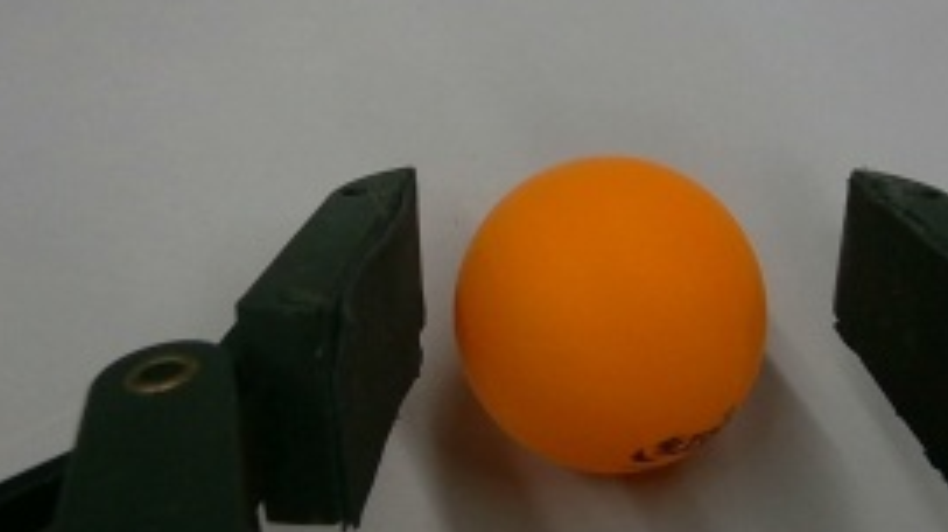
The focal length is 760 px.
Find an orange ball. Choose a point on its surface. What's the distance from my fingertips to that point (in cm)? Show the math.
Where the fingertips would meet: at (629, 221), depth: about 11.2 cm
Orange ball: at (610, 278), depth: about 8.4 cm
Forward = object depth - fingertip depth = 8.4 - 11.2 = -2.8 cm
Right of the fingertips: about -0.4 cm
Down from the fingertips: about 0.5 cm
Total distance = sqrt(forward^2 + right^2 + down^2) = sqrt((-2.8)^2 + (-0.4)^2 + 0.5^2) = 2.9 cm
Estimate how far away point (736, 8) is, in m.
0.157
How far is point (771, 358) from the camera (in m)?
0.119
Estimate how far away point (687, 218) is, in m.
0.089
